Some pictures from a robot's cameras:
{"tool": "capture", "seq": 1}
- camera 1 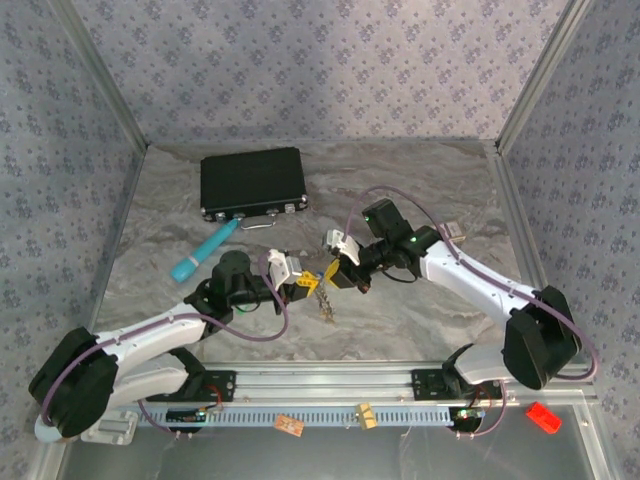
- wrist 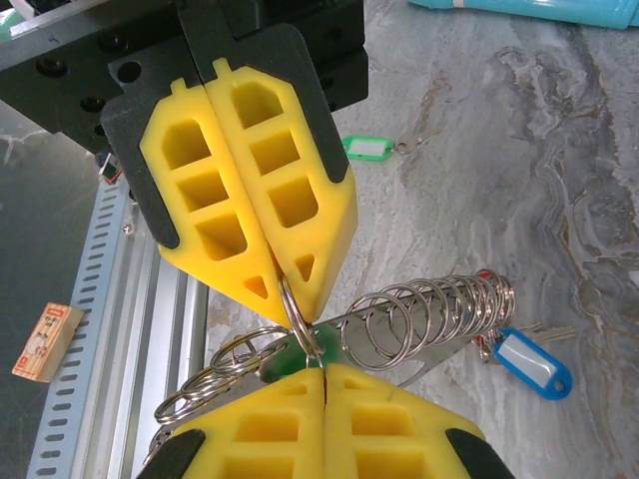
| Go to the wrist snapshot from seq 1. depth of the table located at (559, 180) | 27.0 cm |
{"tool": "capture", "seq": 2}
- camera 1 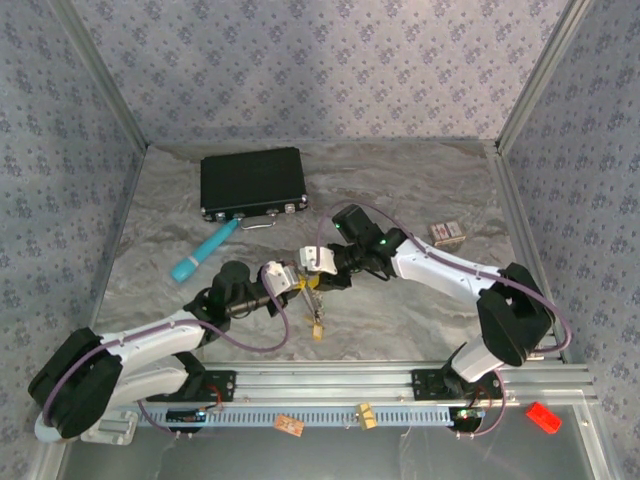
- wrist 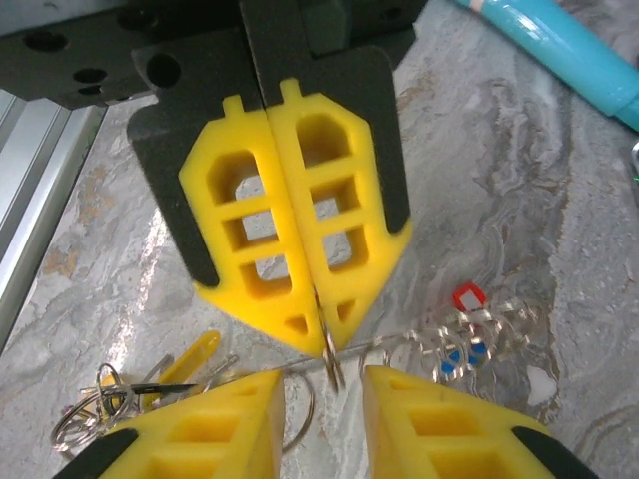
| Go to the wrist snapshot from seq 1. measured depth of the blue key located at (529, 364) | 20.5 cm |
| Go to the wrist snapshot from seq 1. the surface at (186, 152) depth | 9.8 cm |
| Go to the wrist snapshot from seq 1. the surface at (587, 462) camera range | 19.9 cm |
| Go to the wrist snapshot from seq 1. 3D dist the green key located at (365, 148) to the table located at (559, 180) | 14.6 cm |
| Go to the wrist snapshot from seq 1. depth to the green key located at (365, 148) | 32.8 cm |
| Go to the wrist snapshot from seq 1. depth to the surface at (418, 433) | 6.3 cm |
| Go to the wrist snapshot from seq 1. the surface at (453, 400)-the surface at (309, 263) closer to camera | the surface at (309, 263) |
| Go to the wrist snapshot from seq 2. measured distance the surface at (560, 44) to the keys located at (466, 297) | 20.8 cm |
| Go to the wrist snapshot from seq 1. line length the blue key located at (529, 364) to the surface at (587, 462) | 5.6 cm |
